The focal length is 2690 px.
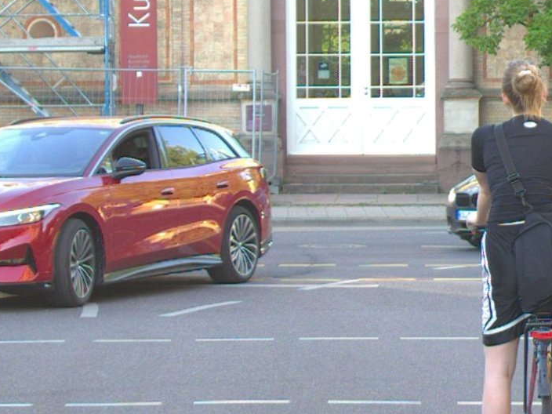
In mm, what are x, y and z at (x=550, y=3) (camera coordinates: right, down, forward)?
(4394, -3249, 42955)

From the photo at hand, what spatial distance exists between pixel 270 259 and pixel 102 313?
3457 millimetres

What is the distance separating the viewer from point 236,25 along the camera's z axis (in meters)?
47.8

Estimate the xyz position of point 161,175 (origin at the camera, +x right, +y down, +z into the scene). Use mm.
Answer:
(-962, -266, 22625)

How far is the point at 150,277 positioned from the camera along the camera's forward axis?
74.3 ft

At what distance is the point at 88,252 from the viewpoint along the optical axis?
21811 mm

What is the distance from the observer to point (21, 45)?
45772 mm

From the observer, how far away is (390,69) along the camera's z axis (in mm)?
47923

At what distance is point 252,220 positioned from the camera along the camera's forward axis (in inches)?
950

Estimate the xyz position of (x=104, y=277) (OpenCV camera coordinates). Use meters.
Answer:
(-1.38, 0.57, 21.81)

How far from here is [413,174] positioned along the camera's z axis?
154 feet

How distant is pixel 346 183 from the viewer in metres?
46.9

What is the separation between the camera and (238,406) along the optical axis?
14250 millimetres
